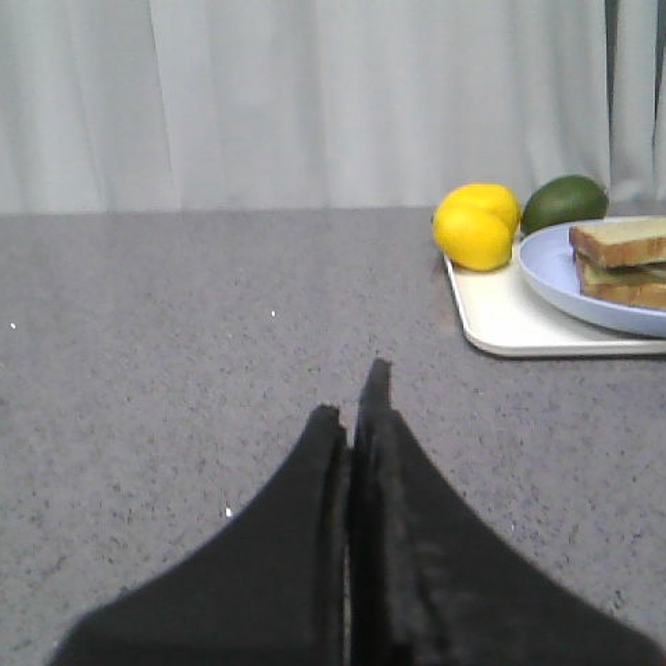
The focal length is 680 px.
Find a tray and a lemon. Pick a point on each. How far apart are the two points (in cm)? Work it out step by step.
Tray: at (508, 319), depth ≈ 56.5 cm
Lemon: at (475, 239), depth ≈ 62.2 cm
Offset in the image plane ≈ 7.4 cm
Depth offset = 62.2 - 56.5 = 5.7 cm
Total distance = √(offset in the image plane² + depth offset²) = √(7.4² + 5.7²) = 9.3 cm
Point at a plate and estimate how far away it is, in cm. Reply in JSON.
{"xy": [545, 253], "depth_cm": 62.5}
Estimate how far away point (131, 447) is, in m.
0.428
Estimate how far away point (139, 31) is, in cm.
73.8
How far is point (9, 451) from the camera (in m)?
0.427
